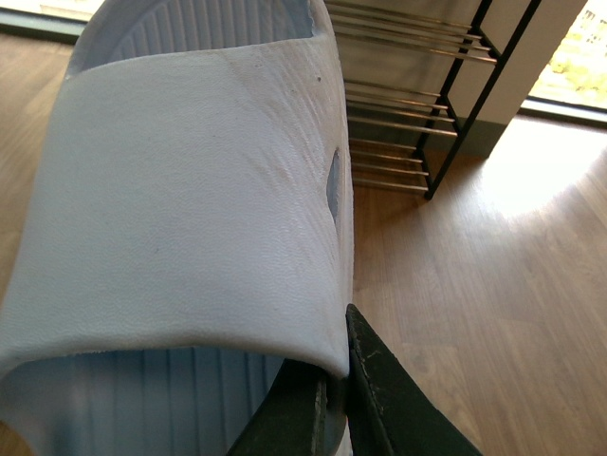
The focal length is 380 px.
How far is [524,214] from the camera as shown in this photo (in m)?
0.923

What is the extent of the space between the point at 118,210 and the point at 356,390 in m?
0.056

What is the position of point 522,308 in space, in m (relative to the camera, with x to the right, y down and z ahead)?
(0.430, 0.149, 0.737)

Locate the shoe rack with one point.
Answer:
[407,105]

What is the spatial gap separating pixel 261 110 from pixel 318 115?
0.015 metres

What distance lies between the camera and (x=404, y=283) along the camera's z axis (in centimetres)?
73.2

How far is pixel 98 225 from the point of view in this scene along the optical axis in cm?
6.9

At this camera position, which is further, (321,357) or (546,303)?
(546,303)

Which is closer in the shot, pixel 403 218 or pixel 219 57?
pixel 219 57

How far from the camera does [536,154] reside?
1.117m

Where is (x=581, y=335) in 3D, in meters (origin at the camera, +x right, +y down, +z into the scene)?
(0.532, 0.198, 0.715)

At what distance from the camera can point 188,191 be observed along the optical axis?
69mm

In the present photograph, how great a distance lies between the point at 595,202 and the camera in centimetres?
100.8

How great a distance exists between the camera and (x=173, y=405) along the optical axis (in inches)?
4.54

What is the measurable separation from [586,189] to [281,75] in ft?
4.086

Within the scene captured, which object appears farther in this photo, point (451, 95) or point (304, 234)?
point (451, 95)

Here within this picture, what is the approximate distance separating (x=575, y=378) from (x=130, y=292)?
814 millimetres

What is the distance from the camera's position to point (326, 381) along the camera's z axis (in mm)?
69
